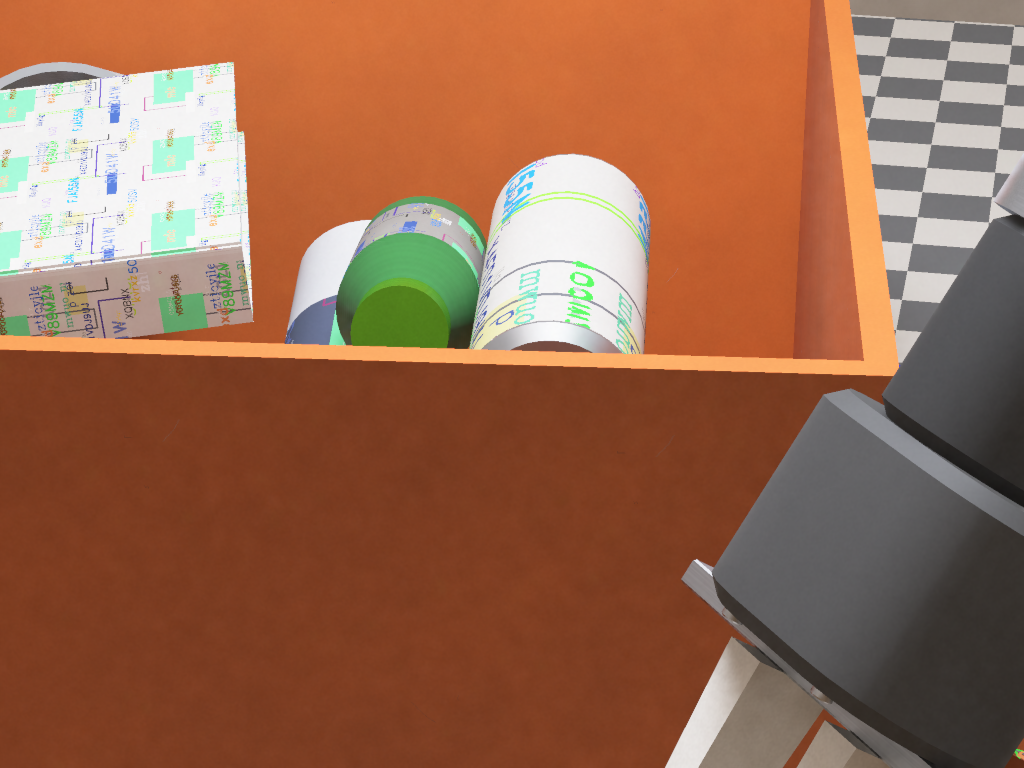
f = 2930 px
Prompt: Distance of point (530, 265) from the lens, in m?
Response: 0.890 m

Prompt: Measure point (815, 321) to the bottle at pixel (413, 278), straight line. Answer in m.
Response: 0.140 m

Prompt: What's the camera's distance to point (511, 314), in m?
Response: 0.863 m

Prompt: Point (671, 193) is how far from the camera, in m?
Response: 1.102 m

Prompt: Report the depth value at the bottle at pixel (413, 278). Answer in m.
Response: 0.905 m

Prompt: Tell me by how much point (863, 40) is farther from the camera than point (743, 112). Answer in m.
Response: 0.532 m

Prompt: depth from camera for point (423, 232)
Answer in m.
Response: 0.935 m

